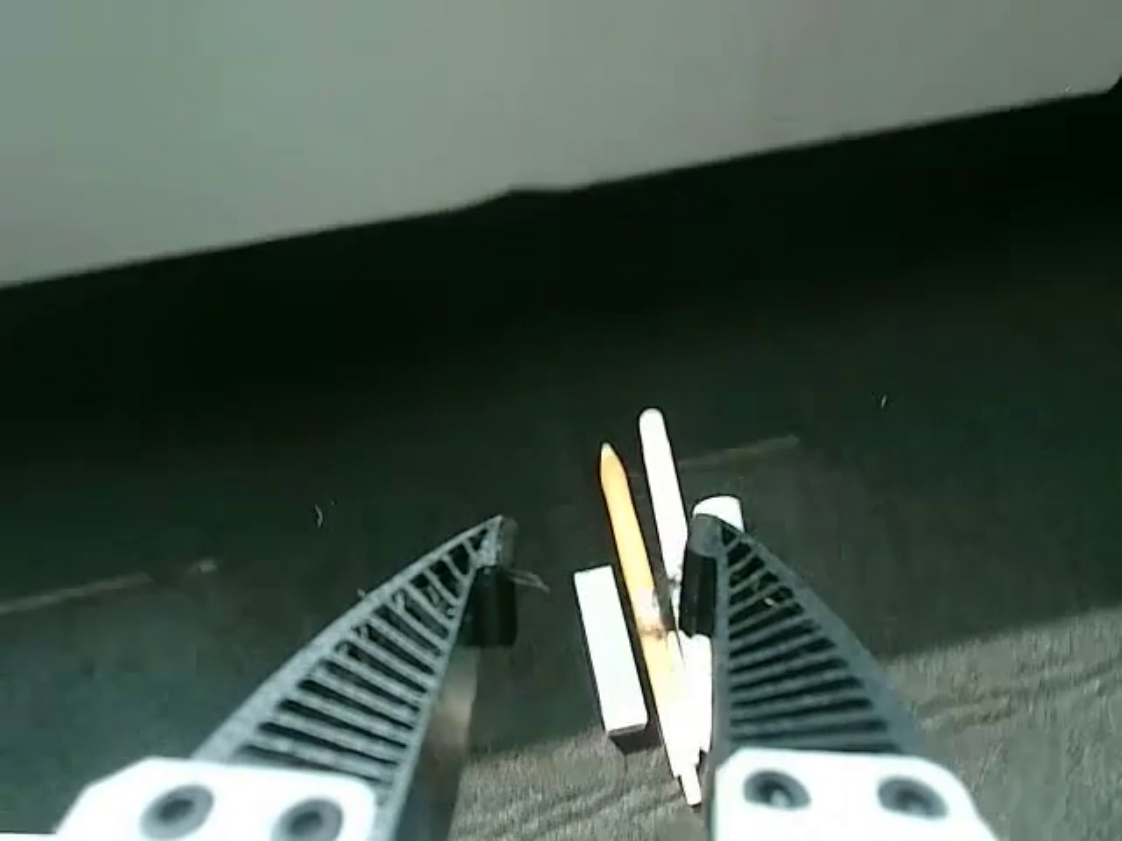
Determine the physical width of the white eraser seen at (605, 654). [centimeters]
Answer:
1.7
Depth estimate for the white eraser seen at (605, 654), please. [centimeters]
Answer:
30.3
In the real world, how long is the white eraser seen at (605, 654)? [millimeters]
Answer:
62
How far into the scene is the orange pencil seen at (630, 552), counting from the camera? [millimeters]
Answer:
320
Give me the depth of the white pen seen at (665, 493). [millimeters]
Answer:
330
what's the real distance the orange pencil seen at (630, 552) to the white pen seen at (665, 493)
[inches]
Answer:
1.2
